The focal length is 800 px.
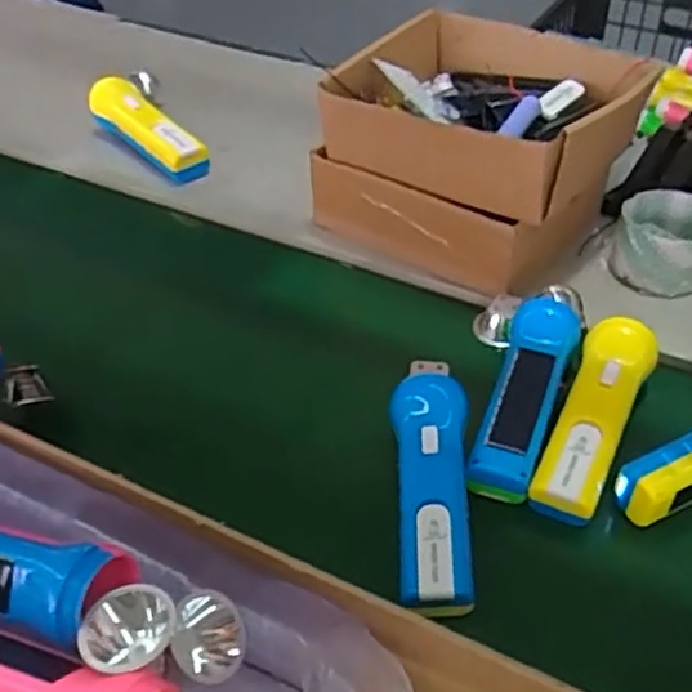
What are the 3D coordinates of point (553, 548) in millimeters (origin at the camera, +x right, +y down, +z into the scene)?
(139, 135, 518)

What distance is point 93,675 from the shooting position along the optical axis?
0.351 meters

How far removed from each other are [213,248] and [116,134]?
191mm

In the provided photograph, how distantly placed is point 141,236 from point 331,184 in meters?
0.207

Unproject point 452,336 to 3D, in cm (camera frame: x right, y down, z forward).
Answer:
(8.8, -0.7, 65.4)

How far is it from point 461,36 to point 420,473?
45.7cm

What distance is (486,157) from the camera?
0.594 meters

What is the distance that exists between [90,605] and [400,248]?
41.8 cm

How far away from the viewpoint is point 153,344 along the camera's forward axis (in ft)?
2.421

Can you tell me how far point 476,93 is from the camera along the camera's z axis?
28.01 inches

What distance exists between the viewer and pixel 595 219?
0.740 metres

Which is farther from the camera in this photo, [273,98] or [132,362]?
[273,98]

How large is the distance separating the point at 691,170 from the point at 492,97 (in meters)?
0.203

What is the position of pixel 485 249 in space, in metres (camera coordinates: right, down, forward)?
(0.110, -0.076, 0.637)

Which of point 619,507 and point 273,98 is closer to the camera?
point 619,507

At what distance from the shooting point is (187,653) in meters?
0.391

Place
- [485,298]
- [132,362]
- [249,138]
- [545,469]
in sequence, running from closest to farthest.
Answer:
[545,469], [485,298], [132,362], [249,138]

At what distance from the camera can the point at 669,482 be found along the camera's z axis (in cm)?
47.6

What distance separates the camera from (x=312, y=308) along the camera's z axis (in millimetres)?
707

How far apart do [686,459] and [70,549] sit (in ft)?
1.186

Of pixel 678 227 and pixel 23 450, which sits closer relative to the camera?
pixel 23 450

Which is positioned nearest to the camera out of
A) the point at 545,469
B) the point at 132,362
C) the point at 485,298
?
the point at 545,469

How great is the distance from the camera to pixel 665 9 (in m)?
1.500
